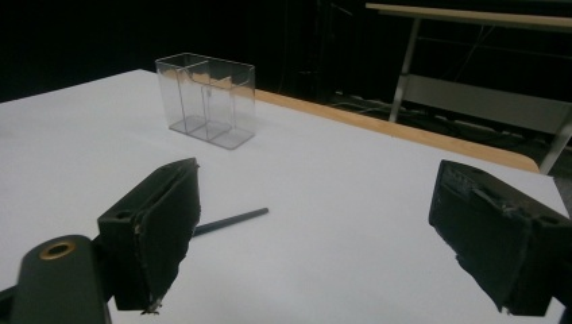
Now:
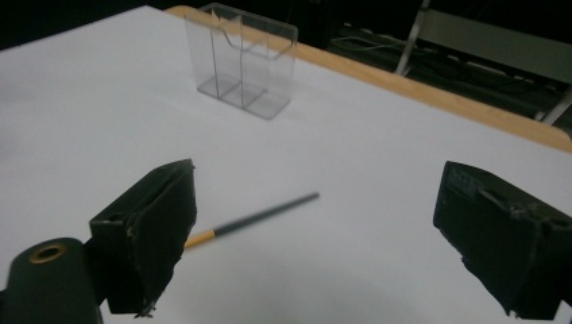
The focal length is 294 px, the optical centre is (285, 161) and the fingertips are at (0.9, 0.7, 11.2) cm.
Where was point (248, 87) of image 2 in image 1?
[215, 124]
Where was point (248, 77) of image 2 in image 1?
[214, 116]
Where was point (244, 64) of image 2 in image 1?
[210, 104]
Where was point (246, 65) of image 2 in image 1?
[211, 105]
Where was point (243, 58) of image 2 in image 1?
[208, 99]
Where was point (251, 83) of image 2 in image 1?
[218, 121]
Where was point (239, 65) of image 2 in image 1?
[204, 105]
